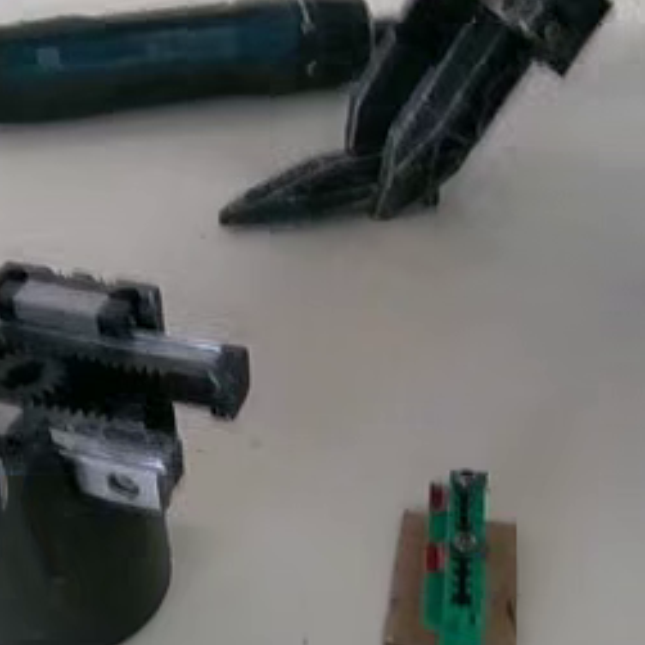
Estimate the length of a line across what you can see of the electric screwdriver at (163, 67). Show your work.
Actual span ≈ 3.5 cm
Edges: (157, 10), (168, 102)
Span in the image = √((168 - 157)² + (102 - 10)²) = 93 px
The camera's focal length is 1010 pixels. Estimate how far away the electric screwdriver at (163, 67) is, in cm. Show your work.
Depth = focal length × actual span / span in the image = 1010 × 3.5 / 93 = 38.0 cm
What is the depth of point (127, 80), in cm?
40.1
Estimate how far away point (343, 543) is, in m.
0.245
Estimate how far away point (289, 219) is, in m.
0.353
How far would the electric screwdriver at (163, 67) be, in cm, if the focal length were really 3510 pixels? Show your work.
Depth = focal length × actual span / span in the image = 3510 × 3.5 / 93 = 132.1 cm
